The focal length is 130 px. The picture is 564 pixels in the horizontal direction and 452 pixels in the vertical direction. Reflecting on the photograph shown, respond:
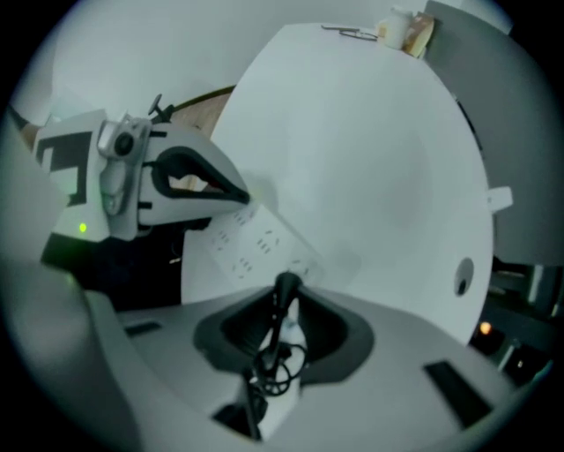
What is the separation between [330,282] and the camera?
156 millimetres

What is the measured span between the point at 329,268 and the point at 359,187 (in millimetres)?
110

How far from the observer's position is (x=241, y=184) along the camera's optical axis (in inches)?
5.18

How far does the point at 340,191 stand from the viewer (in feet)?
0.519

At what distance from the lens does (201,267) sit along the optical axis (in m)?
0.197

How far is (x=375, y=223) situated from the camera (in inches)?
5.84

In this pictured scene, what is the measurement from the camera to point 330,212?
0.160m

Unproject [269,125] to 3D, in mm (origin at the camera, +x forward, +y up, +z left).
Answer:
(179, 152, 27)

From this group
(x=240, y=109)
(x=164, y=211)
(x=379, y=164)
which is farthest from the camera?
(x=240, y=109)

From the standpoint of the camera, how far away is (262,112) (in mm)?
183

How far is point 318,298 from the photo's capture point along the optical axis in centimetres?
8.0

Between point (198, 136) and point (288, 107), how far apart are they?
156 mm

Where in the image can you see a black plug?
(285, 287)

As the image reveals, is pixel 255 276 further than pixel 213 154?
Yes

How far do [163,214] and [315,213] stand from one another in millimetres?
164

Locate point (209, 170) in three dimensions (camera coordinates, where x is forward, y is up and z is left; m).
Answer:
(0.111, 0.050, 0.074)

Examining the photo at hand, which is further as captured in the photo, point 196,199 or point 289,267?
point 289,267

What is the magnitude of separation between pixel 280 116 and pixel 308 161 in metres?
0.096
